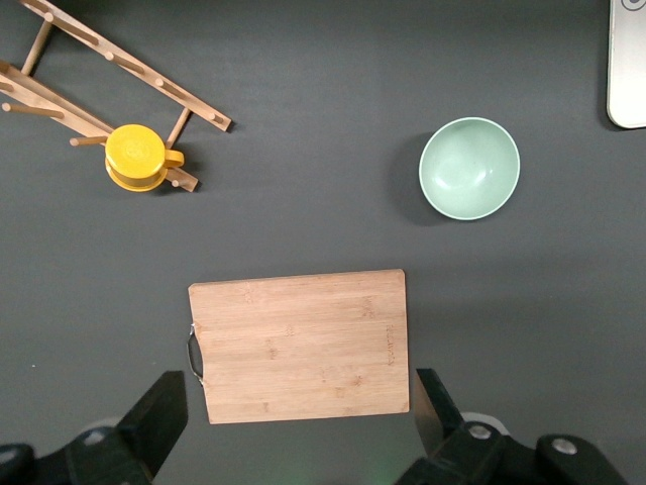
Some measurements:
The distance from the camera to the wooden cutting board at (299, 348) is 0.62m.
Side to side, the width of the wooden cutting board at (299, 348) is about 0.32m.
